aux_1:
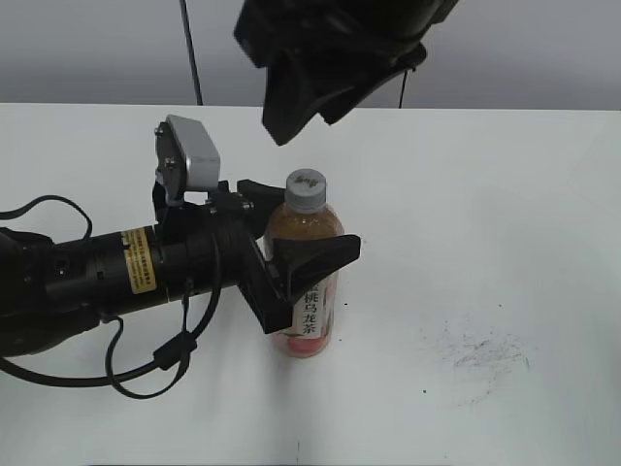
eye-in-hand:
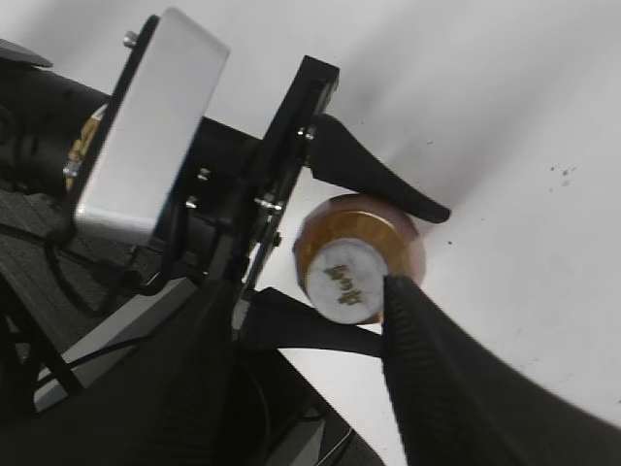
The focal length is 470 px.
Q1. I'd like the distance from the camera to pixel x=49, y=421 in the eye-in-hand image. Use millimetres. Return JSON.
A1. {"answer_mm": 66}

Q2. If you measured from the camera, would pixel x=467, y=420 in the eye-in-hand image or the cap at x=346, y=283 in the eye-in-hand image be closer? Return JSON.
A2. {"answer": "pixel x=467, y=420 in the eye-in-hand image"}

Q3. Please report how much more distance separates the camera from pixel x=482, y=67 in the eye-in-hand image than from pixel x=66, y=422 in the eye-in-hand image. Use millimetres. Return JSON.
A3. {"answer_mm": 307}

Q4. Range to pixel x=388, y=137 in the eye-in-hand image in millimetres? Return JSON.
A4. {"answer_mm": 384}

